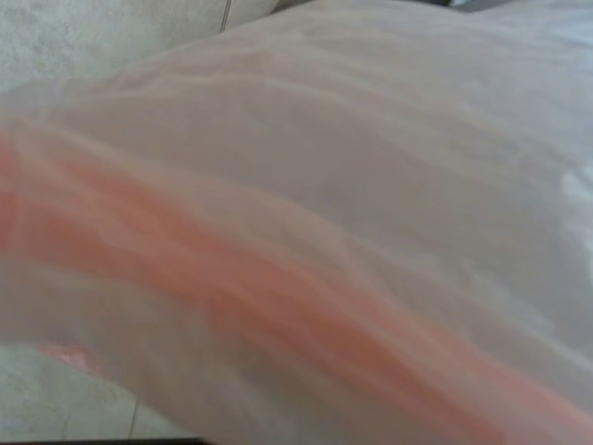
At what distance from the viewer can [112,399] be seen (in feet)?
1.364

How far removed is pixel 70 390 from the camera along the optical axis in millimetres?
395

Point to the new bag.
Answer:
(309, 248)

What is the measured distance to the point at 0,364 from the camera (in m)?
0.359

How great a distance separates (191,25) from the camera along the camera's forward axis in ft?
1.002

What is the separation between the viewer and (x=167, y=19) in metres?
0.299

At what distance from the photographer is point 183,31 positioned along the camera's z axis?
306 millimetres

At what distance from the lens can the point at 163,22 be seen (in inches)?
11.76

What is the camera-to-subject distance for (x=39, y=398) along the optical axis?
0.386m

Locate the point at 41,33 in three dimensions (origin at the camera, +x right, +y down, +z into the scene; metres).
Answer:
(-0.180, -0.133, 0.274)

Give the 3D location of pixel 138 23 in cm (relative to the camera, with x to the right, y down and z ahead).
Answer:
(-11.8, -14.7, 29.3)
